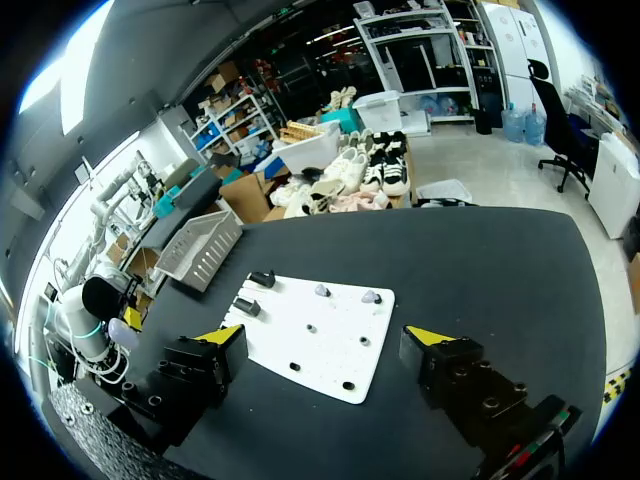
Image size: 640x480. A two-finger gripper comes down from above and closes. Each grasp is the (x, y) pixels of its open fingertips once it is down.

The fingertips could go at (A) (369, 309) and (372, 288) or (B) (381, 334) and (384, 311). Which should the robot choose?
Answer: A

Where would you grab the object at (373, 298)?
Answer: [[369, 310], [373, 287]]

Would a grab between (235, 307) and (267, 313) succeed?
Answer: Yes

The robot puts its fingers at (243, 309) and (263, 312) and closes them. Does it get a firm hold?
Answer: No

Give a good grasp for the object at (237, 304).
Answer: [[245, 323], [260, 298]]

